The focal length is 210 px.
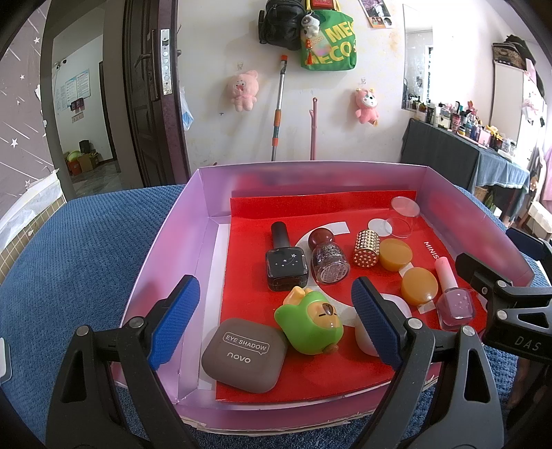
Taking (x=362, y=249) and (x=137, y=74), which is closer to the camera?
(x=362, y=249)

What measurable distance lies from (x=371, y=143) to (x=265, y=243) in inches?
52.69

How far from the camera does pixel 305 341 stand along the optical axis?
0.113 metres

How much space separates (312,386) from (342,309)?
6.9 centimetres

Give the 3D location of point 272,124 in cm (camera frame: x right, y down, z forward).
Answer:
(-1.2, -56.1, 113.6)

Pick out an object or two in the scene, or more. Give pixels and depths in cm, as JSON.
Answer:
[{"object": "pink box", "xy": [162, 249], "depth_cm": 13.3}, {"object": "grey compact", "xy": [244, 356], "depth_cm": 10.8}]

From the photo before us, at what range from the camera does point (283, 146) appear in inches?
49.08

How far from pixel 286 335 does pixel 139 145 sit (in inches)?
47.54

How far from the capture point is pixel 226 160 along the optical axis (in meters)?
1.256

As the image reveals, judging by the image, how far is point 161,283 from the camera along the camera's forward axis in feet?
0.412

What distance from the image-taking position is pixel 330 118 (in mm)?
1150

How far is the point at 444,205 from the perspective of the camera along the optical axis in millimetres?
207

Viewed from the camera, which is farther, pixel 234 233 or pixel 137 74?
pixel 137 74

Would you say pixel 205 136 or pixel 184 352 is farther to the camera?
pixel 205 136

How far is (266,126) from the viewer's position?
114.3cm

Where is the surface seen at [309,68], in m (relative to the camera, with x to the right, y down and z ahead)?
(0.181, -0.794, 0.881)

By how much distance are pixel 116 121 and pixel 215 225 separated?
136.4 centimetres

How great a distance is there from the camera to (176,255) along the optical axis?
0.155 metres
